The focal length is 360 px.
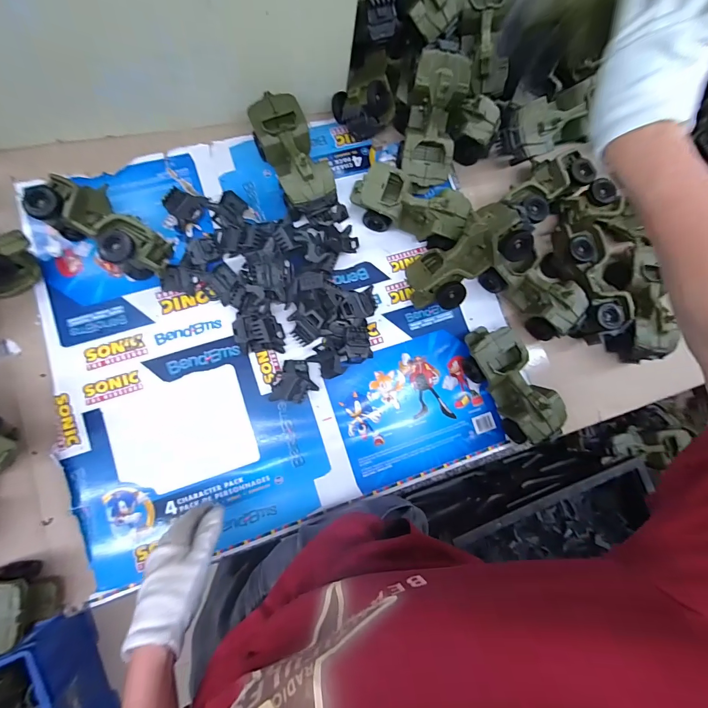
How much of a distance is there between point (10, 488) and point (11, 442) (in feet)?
0.406

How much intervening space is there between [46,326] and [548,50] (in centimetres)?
72.0

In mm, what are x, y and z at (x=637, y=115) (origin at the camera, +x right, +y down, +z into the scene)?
(232, -195, 294)

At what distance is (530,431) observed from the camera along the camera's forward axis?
1.736ft

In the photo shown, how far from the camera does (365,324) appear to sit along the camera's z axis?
576 millimetres

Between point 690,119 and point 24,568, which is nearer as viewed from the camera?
point 690,119

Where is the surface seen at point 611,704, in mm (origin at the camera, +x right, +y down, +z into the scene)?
(108, 147, 151)

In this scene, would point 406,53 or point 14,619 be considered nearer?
point 14,619

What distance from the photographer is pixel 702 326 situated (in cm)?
28.1

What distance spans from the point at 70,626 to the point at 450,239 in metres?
1.328

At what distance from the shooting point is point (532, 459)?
91.5 centimetres

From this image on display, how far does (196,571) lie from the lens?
15.02 inches

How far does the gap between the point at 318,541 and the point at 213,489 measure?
0.213 m

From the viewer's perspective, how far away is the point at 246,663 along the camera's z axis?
31.7 centimetres

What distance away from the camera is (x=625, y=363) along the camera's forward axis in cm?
62.3

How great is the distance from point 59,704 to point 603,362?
1470mm

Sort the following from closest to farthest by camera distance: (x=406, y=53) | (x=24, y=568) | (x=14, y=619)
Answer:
(x=14, y=619), (x=24, y=568), (x=406, y=53)

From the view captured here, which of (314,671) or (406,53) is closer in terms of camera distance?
(314,671)

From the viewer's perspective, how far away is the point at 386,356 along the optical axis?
1.917 ft

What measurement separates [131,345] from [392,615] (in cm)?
50.8

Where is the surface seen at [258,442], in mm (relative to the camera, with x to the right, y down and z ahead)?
(-143, 134, 540)

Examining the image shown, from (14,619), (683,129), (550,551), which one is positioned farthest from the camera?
(550,551)

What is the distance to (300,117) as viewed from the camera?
0.548 meters
